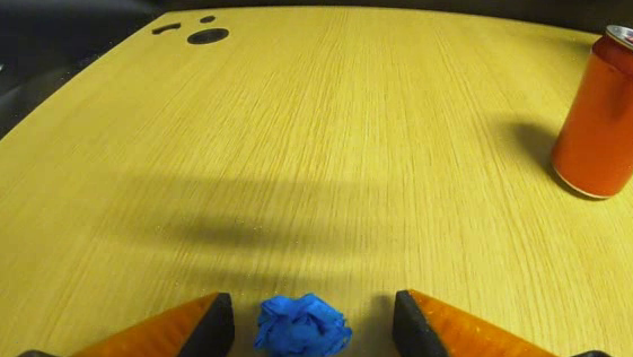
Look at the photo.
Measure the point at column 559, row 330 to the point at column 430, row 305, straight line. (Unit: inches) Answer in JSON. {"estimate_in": 3.0}
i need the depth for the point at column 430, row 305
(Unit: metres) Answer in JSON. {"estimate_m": 0.131}
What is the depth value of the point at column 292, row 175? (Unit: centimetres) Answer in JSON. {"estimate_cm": 21.7}
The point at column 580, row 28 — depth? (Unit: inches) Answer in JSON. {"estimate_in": 16.1}
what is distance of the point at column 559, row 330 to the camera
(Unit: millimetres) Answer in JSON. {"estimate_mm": 131}
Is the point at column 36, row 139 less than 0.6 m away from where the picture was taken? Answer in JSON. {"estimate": true}
